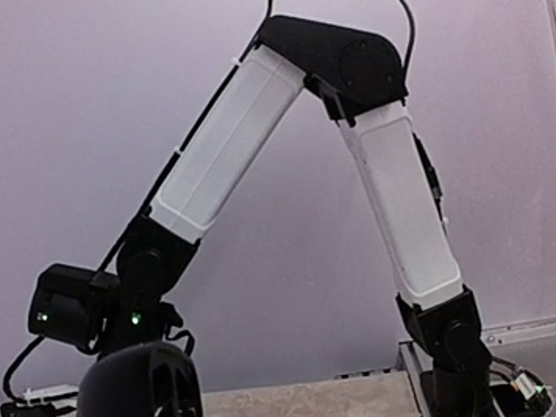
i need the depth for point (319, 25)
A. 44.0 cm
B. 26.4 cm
A
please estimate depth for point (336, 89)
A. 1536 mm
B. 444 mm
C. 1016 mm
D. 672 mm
B
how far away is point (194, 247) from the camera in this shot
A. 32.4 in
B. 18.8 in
B
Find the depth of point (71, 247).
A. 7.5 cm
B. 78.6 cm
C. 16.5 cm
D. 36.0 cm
B
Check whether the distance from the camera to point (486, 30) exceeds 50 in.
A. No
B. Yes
A
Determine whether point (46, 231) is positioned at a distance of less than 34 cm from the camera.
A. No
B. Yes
A
